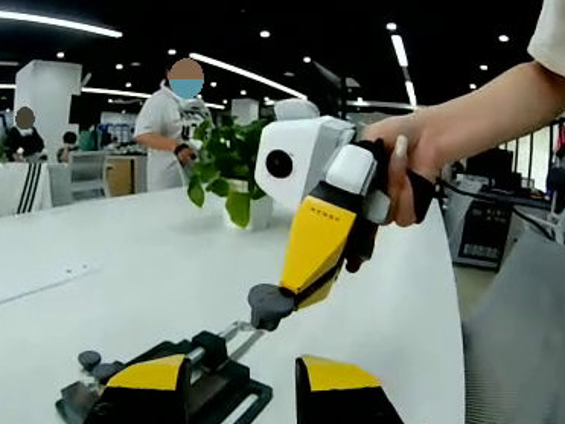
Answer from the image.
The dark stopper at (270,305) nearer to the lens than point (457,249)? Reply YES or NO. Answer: YES.
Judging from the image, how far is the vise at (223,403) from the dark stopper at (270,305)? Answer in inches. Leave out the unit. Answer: 6.7
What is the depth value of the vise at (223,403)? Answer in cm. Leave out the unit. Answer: 23.1
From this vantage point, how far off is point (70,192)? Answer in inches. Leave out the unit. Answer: 42.0
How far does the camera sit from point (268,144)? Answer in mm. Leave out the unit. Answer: 251
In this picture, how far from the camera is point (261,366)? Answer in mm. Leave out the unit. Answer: 304
